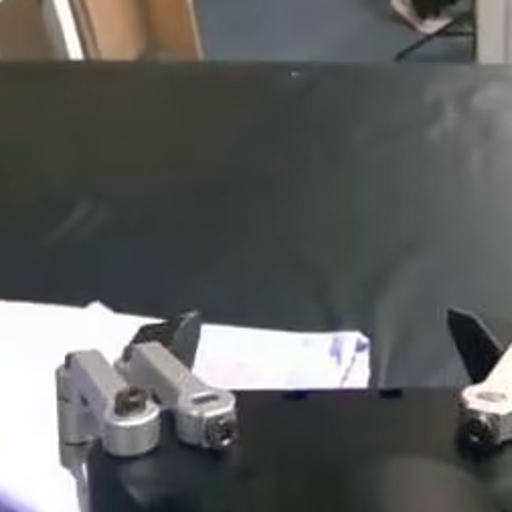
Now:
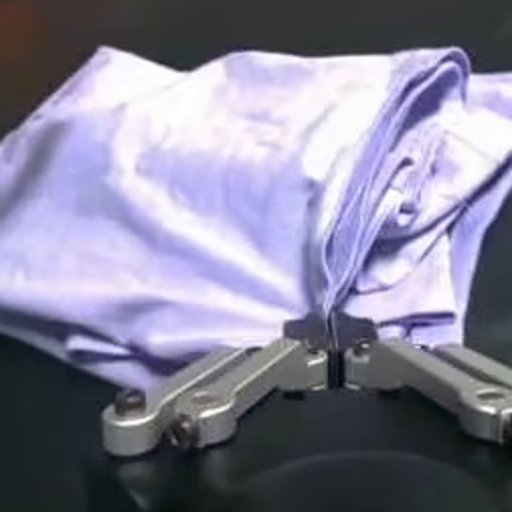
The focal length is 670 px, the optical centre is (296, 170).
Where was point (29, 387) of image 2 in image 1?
out of view
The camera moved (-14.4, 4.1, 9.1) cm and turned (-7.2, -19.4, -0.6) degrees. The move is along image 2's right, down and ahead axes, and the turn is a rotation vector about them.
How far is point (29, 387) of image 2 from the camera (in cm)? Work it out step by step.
In image 1: out of view, so can't triangulate
Depth ≈ 29.6 cm
